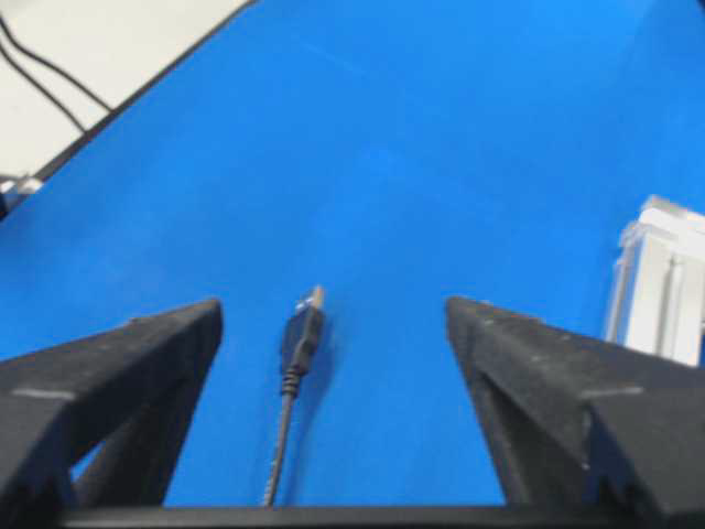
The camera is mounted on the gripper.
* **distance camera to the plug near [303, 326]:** 266 millimetres.
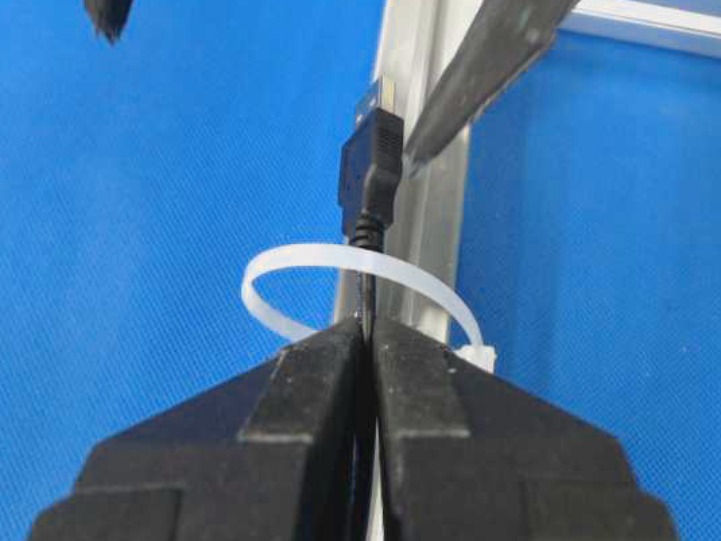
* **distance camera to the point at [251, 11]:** 291 millimetres.
